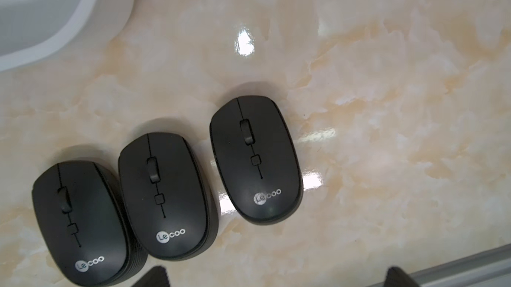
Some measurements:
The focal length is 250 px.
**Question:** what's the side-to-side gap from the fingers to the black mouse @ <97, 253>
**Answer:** left: 0.128 m

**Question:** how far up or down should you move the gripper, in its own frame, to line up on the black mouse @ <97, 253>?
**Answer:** down: 0.056 m

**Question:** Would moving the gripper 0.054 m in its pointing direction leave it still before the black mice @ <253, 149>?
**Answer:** yes

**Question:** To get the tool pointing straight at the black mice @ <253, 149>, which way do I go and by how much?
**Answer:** left: 0.018 m, up: 0.006 m

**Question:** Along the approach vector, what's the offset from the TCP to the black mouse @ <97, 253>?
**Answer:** about 0.062 m

